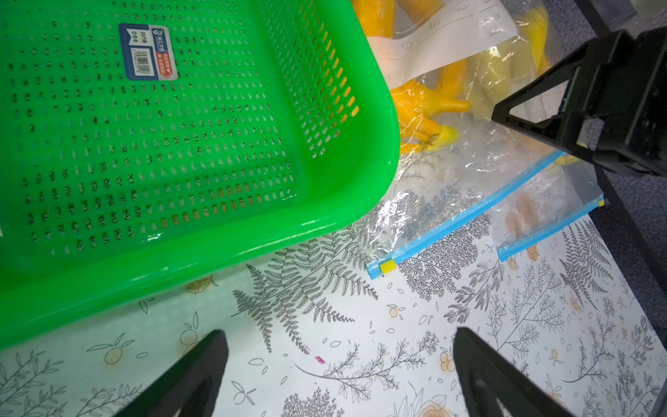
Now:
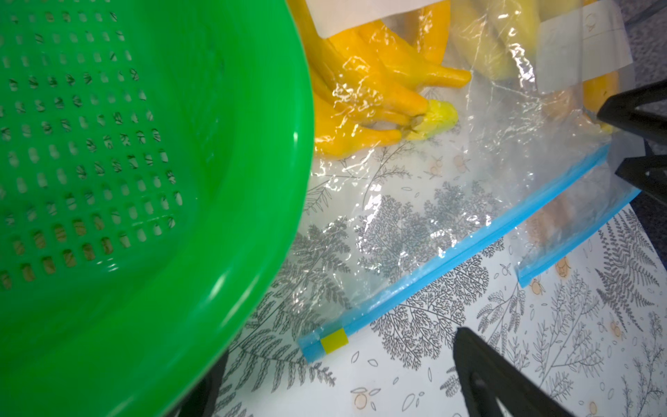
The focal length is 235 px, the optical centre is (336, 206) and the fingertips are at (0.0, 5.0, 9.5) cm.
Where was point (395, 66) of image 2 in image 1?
[420, 102]
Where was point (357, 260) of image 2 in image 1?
[390, 227]
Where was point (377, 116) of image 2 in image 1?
[411, 135]
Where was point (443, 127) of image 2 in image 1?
[449, 142]
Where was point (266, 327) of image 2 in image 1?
[338, 258]
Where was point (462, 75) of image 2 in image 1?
[464, 104]
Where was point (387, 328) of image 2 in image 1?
[409, 272]
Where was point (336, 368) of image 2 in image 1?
[378, 290]
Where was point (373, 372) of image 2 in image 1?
[401, 297]
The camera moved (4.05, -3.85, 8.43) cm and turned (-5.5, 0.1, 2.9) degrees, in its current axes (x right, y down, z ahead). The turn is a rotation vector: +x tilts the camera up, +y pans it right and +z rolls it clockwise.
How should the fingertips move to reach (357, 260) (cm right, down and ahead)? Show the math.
In image 1: (390, 227)
Lens distortion: small
Corrected for the turn = (390, 227) rotated by (5.5, -0.1, -2.9) degrees = (390, 202)
Shift in y = 202 - 260 = -58 px
Pixels from centre = 202 - 206 = -4 px
Depth = (focal length * move down - pixels from centre * move ahead) / shift = (235 * (-3.85) - (-4) * 8.43) / (-58) = (-904.75 - (-33.72)) / (-58) = -871.03 / (-58) = 15.0 cm
Right of the camera ~ 1.3 cm
Down from the camera ~ 3.2 cm
From the fingertips = (right, down, depth) - fingertips = (1.3, 3.2, 15.0) - (0.0, 5.0, 9.5) = (1.3, -1.8, 5.5) cm
Between the fingers? no
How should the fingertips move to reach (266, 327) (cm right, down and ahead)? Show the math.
In image 1: (338, 258)
Lens distortion: small
Corrected for the turn = (338, 258) rotated by (5.5, -0.1, -2.9) degrees = (340, 235)
Shift in y = 235 - 327 = -92 px
Pixels from centre = 235 - 206 = 29 px
Depth = (focal length * move down - pixels from centre * move ahead) / shift = (235 * (-3.85) - 29 * 8.43) / (-92) = (-904.75 - 244.47) / (-92) = -1149.22 / (-92) = 12.5 cm
Right of the camera ~ -3.8 cm
Down from the camera ~ 6.1 cm
From the fingertips = (right, down, depth) - fingertips = (-3.8, 6.1, 12.5) - (0.0, 5.0, 9.5) = (-3.8, 1.1, 3.0) cm
Between the fingers? no
